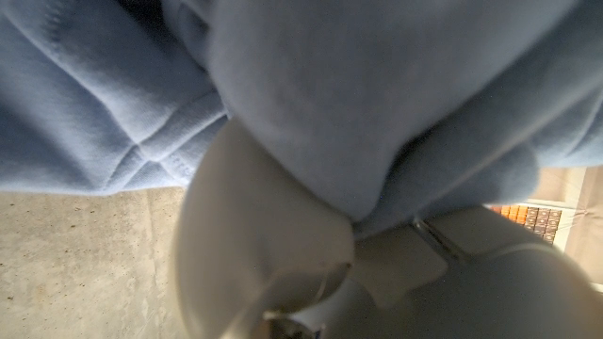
How far is the point at (163, 268) from where the picture was taken? I need it in cm. Round it. Return JSON. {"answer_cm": 96}
Let me know the depth of the point at (67, 215). I need it in cm. Round it. Return JSON. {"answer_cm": 64}
Which one is closer to the lens, the point at (162, 266) or the point at (62, 309), in this image? Return JSON. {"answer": "point at (62, 309)"}
How far into the scene is the point at (84, 234), counting from the camera? I need it in cm. Round it. Return JSON. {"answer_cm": 68}
Can you tell how far the point at (59, 258) is from the camera? I need it in cm. Round it. Return JSON. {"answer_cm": 63}
distance camera the point at (55, 204)
I need it in cm. Round it. Return JSON. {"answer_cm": 61}
